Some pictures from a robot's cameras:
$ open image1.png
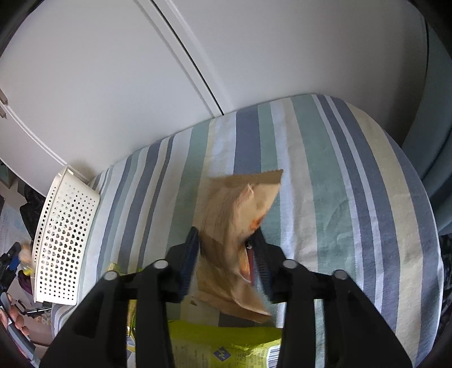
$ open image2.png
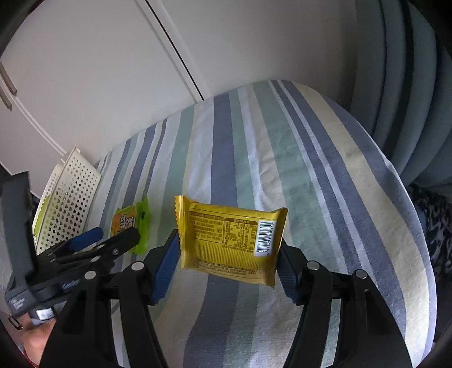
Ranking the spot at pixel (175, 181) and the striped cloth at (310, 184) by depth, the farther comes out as the spot at pixel (175, 181).
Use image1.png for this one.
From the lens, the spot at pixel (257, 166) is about 0.192 m away.
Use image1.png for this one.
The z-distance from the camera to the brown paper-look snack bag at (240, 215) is 0.098 m.
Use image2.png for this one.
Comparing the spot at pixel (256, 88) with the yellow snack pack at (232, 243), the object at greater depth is the spot at pixel (256, 88).
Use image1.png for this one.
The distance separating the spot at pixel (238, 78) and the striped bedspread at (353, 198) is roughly 0.226 m.
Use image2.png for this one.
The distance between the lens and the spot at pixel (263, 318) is 0.112 m.
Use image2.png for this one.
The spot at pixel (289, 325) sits 0.102 m from the camera.
